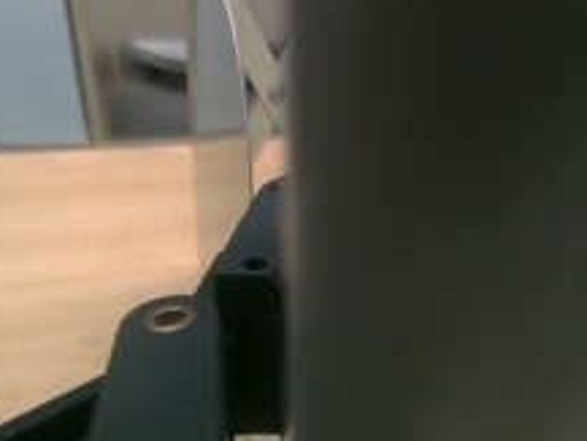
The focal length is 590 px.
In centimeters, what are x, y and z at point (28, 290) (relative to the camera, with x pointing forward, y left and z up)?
(30.7, 12.6, -3.3)

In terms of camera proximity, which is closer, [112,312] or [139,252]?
[112,312]

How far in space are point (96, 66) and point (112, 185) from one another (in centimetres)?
115.6

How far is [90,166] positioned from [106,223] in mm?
66

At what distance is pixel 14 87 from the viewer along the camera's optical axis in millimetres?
1368

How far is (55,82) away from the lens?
4.519ft

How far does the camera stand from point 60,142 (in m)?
1.461

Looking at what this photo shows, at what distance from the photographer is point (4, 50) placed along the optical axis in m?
1.317

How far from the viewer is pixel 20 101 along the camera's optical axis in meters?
1.389

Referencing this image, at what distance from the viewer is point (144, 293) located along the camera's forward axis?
0.307 meters

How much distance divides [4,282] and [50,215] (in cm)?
5.8

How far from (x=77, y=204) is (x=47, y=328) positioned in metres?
0.101

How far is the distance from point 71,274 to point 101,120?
1.247 m

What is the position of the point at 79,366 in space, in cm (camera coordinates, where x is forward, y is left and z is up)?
(27.0, 8.9, -6.2)

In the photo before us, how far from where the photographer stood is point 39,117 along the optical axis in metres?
1.418

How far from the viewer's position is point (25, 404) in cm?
25.5

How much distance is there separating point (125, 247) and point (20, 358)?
82 millimetres

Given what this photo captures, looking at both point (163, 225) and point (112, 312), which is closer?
point (112, 312)

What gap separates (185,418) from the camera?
0.065 m

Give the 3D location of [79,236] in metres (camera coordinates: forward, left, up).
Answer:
(0.343, 0.115, -0.008)
